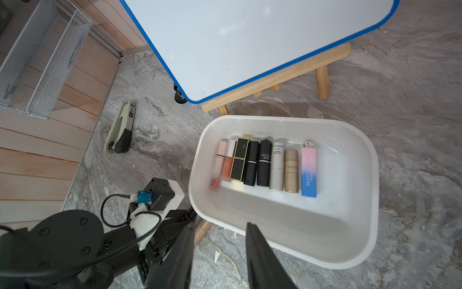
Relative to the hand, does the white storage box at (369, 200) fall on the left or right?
right

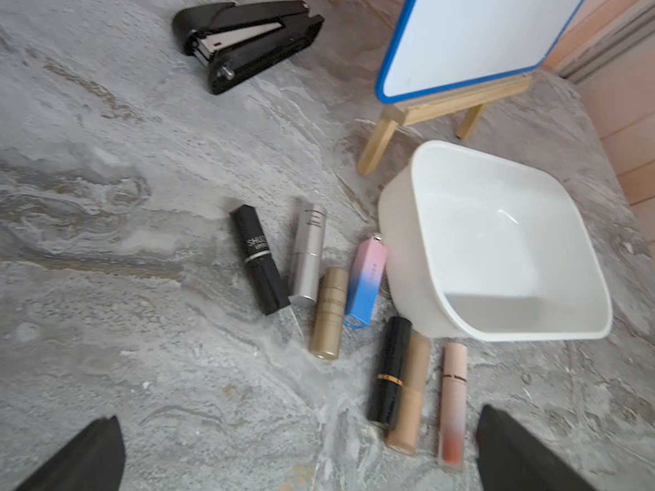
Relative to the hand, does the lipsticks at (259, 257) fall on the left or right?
left

